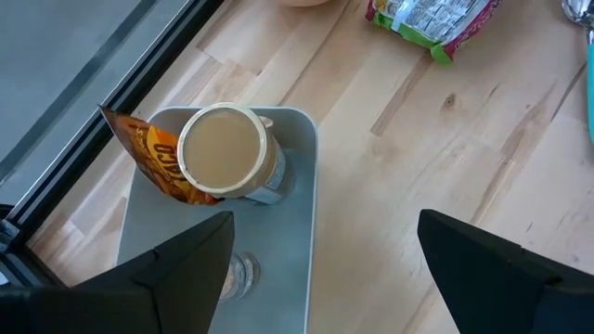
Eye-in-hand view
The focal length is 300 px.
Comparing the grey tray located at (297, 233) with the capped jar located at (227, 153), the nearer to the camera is the capped jar.
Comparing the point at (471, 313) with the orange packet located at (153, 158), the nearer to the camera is the point at (471, 313).
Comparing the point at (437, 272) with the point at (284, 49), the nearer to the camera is the point at (437, 272).
